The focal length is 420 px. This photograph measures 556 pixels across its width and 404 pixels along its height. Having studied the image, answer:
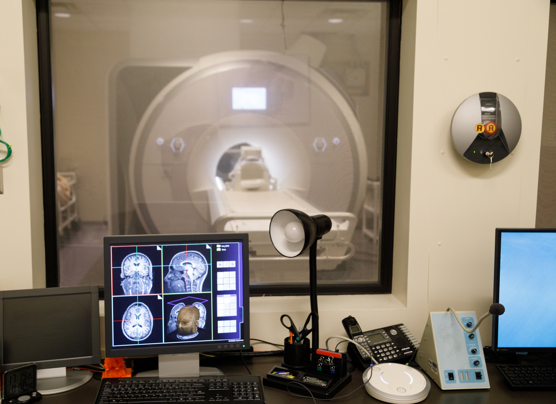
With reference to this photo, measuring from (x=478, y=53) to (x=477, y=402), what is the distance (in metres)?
1.27

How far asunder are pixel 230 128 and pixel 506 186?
1.16 meters

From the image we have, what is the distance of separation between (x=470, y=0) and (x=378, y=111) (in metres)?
0.54

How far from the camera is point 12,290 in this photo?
1.45m

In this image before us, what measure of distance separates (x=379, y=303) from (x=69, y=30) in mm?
1698

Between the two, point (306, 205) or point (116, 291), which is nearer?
point (116, 291)

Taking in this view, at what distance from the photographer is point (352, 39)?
5.93ft

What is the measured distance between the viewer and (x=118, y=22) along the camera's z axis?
1.72 metres

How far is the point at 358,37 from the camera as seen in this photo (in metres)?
1.81

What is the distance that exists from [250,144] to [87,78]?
0.72 m

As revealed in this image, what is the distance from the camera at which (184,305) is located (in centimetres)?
145

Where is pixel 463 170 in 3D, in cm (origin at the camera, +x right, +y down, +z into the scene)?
(75, -13, 170)

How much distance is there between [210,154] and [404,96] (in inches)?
33.5

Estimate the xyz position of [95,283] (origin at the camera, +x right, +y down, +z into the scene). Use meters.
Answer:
(-0.78, 0.35, 1.81)

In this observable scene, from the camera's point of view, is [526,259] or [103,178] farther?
[103,178]

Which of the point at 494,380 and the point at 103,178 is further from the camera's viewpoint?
the point at 103,178

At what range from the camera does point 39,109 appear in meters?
1.69

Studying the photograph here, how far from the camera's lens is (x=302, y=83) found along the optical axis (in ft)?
5.91

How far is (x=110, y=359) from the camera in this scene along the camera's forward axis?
1472 mm

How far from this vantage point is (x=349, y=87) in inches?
71.9

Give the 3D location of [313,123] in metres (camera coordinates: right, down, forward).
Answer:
(0.15, -0.34, 1.83)
